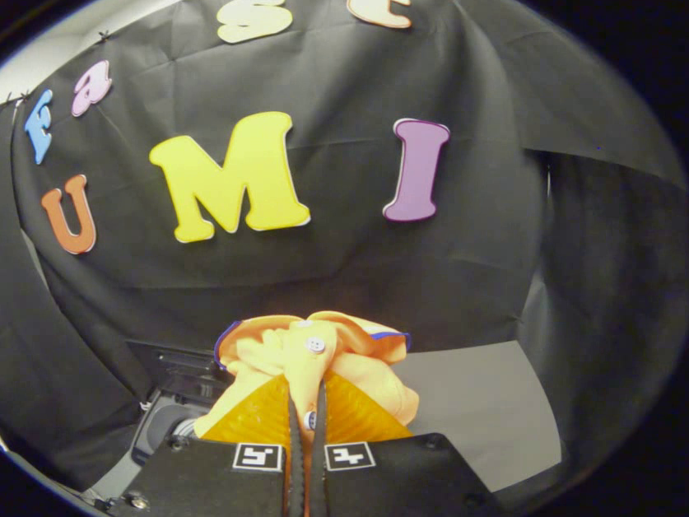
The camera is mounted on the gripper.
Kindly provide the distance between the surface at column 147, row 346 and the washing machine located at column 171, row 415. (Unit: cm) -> 26.6 centimetres.
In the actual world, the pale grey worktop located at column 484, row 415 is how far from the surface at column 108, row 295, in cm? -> 116.3 centimetres.
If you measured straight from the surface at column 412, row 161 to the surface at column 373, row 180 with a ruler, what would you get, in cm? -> 11.1 centimetres.
